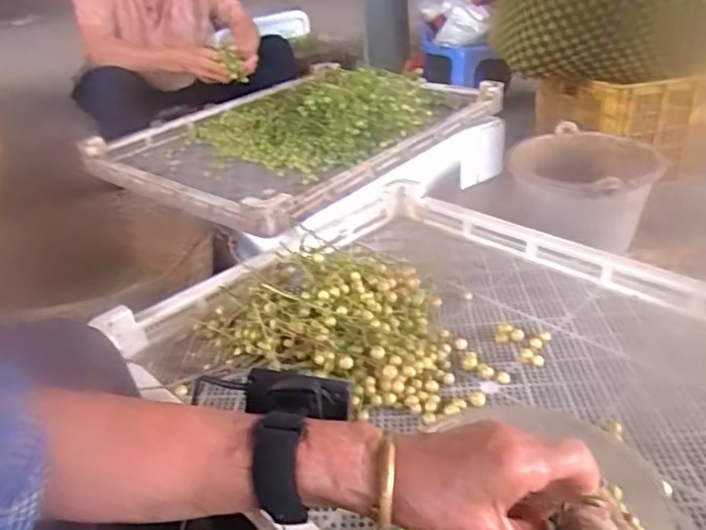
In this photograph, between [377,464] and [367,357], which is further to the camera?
[367,357]

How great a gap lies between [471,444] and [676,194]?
193.5 centimetres

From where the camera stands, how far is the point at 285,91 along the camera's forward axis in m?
1.668

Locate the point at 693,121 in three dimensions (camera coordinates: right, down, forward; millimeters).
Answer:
(1257, -531, 2216)

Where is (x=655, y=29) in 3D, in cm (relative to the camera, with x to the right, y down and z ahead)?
(85.0, -66.2, 168.5)

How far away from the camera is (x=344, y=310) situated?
0.780 metres

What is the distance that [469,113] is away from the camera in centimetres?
163.9

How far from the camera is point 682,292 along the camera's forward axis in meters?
0.869

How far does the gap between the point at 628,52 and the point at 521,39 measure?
1.047ft

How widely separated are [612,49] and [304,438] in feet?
5.970

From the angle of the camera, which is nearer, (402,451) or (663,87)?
(402,451)

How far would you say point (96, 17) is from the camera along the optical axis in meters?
1.485

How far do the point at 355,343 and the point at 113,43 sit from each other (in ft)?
3.537

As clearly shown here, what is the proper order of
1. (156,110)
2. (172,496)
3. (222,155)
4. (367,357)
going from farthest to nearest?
(156,110), (222,155), (367,357), (172,496)

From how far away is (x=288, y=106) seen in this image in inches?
65.24

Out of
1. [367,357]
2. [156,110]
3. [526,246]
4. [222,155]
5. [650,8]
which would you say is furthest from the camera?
[156,110]

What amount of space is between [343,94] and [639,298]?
0.817m

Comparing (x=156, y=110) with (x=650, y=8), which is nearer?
(x=650, y=8)

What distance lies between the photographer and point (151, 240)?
167.5 centimetres

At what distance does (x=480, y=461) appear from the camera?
32.7 centimetres

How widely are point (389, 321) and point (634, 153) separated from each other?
1.275 m

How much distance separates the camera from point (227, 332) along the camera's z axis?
0.823m

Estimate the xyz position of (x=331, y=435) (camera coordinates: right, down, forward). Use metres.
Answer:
(-0.013, 0.101, 0.355)
